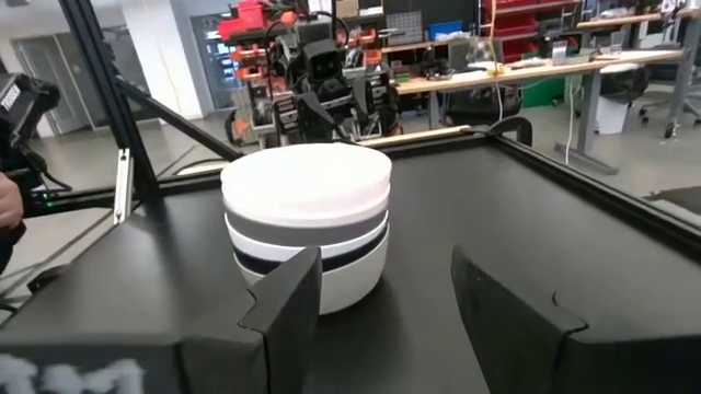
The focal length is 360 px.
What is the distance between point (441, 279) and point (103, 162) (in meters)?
3.839

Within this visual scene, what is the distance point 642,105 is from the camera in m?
2.951

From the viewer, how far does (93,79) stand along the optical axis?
0.606 metres

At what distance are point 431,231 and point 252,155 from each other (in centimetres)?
23.2

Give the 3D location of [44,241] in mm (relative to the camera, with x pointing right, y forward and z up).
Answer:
(-2279, 2589, -315)

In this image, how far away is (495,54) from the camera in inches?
94.27

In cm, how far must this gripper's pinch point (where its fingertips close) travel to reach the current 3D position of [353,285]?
20.5

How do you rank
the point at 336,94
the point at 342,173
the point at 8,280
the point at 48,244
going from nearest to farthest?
the point at 342,173, the point at 336,94, the point at 8,280, the point at 48,244

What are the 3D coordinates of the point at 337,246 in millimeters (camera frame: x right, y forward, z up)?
(-12, 281, -38)

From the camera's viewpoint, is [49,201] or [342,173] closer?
[342,173]

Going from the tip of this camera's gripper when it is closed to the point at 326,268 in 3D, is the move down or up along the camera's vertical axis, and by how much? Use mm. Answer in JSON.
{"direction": "down", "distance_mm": 37}

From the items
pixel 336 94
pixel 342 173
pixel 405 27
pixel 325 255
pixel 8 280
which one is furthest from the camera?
pixel 405 27

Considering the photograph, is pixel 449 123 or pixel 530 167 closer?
pixel 530 167

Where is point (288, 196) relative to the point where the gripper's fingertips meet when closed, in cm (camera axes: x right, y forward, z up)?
(-6.0, 16.5, 2.0)

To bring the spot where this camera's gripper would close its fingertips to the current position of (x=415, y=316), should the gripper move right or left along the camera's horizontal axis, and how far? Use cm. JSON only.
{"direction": "right", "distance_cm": 4.5}

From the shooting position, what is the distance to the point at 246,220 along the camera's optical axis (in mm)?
284

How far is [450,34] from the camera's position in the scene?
11.116ft

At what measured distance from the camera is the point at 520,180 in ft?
1.783

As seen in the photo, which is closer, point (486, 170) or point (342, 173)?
point (342, 173)

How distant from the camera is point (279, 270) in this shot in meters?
0.085

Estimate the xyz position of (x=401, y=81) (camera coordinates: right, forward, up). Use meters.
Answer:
(0.310, 2.246, 0.745)

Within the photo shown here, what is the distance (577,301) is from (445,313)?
0.375 ft

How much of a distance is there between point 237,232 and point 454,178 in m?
0.394

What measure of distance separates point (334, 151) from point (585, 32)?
3.519m

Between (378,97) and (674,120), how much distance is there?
2995 mm

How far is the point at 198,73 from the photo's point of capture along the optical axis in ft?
15.593

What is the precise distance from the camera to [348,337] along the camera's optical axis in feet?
0.991
